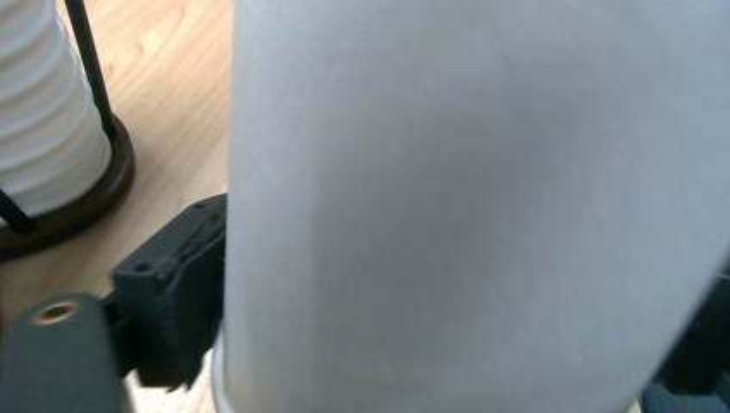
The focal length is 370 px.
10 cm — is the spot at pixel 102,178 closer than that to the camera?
No
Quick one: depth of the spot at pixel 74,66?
15.4 cm
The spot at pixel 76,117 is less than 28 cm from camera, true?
Yes
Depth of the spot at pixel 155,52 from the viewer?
27.1 cm
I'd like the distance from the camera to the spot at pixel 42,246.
16.3 cm
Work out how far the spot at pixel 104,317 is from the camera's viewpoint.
6.2 cm
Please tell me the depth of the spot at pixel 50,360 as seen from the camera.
5.3 cm
